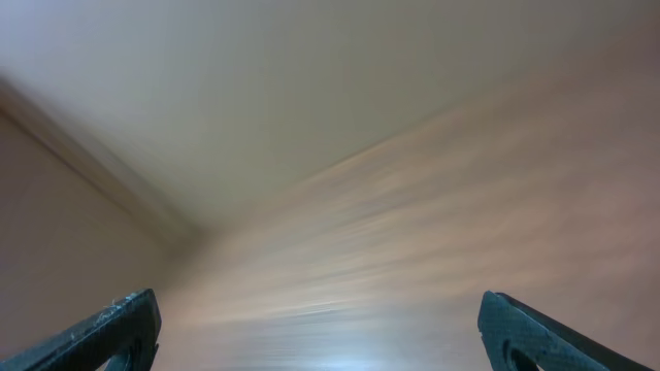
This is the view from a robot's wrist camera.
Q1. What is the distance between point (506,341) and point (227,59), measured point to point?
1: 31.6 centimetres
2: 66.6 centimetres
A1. 2

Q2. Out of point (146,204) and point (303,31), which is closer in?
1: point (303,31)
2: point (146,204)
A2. 1

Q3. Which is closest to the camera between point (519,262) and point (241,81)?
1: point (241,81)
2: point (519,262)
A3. 2

